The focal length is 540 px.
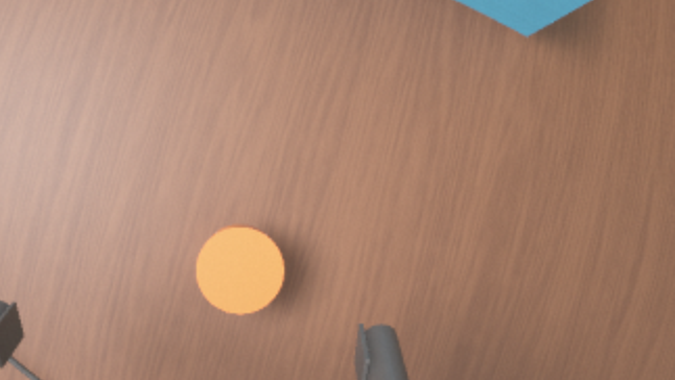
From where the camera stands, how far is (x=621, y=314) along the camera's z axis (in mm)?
253

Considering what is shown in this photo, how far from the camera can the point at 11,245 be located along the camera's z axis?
201 millimetres

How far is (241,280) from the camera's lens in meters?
0.193

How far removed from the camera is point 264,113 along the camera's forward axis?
222 millimetres

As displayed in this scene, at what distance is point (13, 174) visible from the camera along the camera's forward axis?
7.94 inches

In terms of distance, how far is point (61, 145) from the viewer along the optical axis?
0.206 metres

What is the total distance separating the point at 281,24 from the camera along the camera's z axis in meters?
0.224

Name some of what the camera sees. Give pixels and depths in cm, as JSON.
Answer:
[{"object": "cylinder", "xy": [239, 270], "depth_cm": 19.3}]
